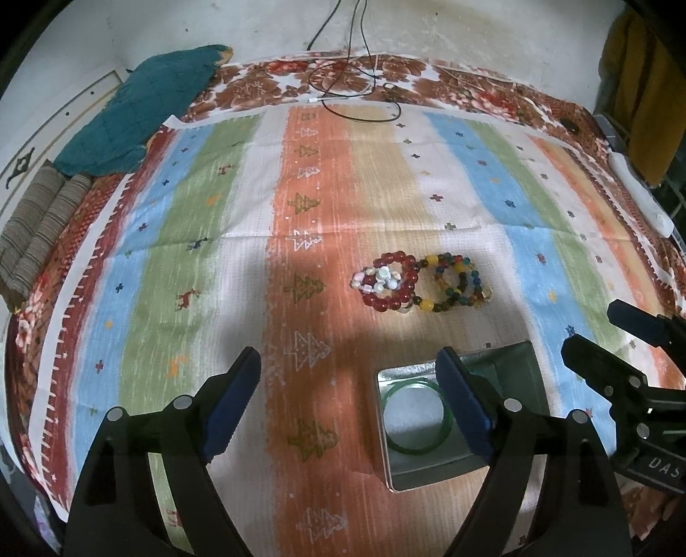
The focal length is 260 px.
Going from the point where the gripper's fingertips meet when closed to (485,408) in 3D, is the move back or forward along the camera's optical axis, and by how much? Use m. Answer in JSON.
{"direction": "back", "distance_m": 0.061}

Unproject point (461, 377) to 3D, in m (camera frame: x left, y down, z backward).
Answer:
(-0.043, 0.035, -0.087)

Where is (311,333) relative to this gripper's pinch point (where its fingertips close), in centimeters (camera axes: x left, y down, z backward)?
(3.4, 1.3, -11.4)

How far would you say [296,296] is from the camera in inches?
10.47

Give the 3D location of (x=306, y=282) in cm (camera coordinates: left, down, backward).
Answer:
(4.3, -0.1, -27.6)

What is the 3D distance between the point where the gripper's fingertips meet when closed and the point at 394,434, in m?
0.128

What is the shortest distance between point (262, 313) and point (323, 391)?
9.9 cm

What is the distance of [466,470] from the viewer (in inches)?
5.31

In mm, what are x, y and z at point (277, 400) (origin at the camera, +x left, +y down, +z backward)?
(61, 102, -208)

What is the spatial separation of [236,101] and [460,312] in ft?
2.380

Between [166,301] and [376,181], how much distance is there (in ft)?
1.080

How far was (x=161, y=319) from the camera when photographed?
0.246m

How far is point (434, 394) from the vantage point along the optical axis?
0.722 feet

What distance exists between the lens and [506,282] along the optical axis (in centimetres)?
28.6

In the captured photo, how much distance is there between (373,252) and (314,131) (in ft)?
0.996

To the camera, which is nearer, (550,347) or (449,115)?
(550,347)

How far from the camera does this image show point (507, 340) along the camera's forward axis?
250 mm

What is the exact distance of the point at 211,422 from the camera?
6.5cm

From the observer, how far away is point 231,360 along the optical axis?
0.226 metres

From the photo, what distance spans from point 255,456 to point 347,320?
6.18 inches

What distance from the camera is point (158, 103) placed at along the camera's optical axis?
43.8 cm

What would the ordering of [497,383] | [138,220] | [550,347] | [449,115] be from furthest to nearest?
[449,115] > [138,220] > [550,347] > [497,383]

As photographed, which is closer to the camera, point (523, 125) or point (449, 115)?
point (449, 115)

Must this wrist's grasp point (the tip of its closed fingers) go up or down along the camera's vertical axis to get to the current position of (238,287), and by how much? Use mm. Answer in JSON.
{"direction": "up", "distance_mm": 30}

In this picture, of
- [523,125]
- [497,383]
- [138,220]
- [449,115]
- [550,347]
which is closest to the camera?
[497,383]

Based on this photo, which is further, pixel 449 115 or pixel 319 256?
pixel 449 115

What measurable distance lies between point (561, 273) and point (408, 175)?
286mm
